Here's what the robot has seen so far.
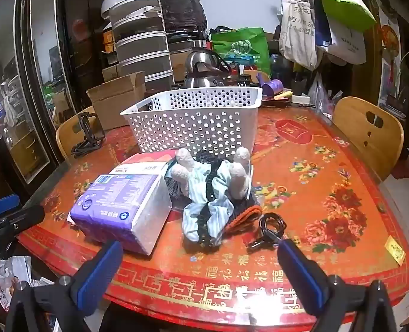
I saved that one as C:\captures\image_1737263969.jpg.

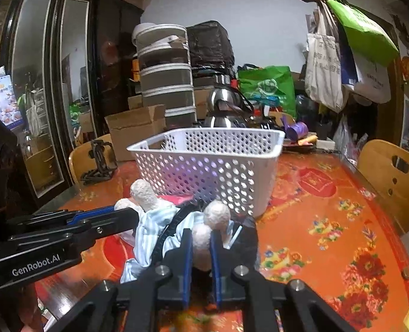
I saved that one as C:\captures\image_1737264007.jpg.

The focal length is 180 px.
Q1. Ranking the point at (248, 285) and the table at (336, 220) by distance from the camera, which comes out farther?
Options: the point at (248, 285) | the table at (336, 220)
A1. the table at (336, 220)

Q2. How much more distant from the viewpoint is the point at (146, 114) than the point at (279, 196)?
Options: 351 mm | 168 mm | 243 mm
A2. 243 mm

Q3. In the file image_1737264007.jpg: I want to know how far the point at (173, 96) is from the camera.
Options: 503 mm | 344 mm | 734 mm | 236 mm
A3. 734 mm

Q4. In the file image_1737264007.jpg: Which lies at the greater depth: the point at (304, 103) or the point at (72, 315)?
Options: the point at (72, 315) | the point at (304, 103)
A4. the point at (304, 103)

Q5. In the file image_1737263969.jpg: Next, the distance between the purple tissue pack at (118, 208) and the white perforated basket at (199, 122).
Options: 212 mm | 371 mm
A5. 212 mm

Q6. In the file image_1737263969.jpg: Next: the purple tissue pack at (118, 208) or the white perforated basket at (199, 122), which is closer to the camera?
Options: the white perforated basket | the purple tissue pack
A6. the purple tissue pack

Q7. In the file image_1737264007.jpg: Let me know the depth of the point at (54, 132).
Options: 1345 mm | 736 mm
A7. 736 mm

